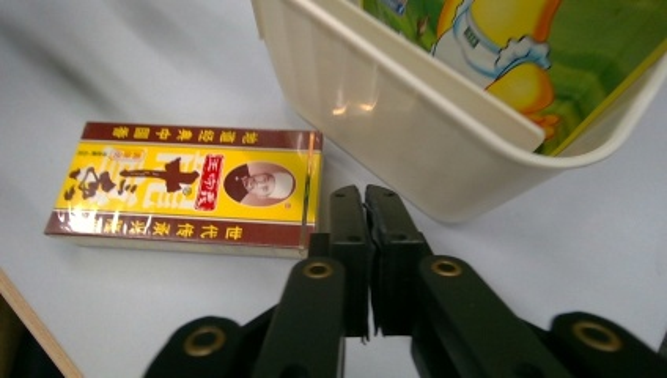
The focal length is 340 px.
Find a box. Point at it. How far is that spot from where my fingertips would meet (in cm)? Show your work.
Where the fingertips would meet: pixel (360, 209), depth: about 11.2 cm
Box: pixel (172, 188), depth: about 15.9 cm
Ahead = object depth - fingertip depth = 15.9 - 11.2 = 4.7 cm
Right of the fingertips: about -8.4 cm
Down from the fingertips: about -0.7 cm
Total distance = sqrt(ahead^2 + right^2 + down^2) = sqrt(4.7^2 + (-8.4)^2 + (-0.7)^2) = 9.7 cm
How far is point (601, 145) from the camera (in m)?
0.09
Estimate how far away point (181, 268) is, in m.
0.17
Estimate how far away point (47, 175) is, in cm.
18.8
